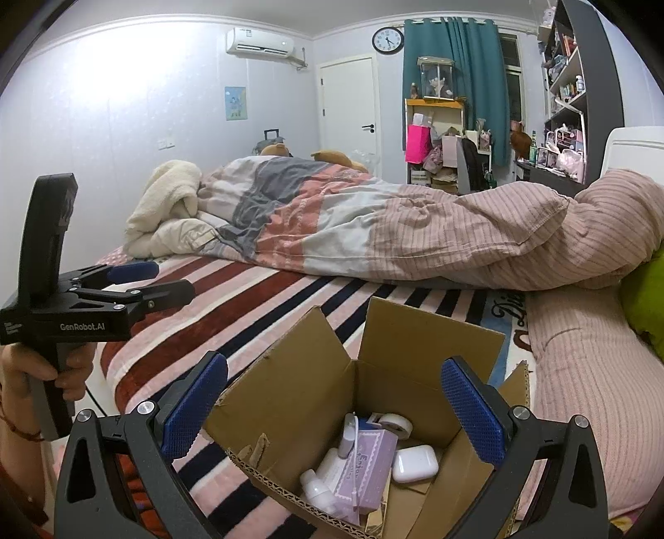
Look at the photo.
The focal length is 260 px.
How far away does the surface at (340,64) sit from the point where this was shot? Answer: Close to 2.429 m.
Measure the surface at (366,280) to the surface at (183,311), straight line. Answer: Looks like 0.419 m.
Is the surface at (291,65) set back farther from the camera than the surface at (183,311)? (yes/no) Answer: yes
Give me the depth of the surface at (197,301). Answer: Approximately 0.524 m.
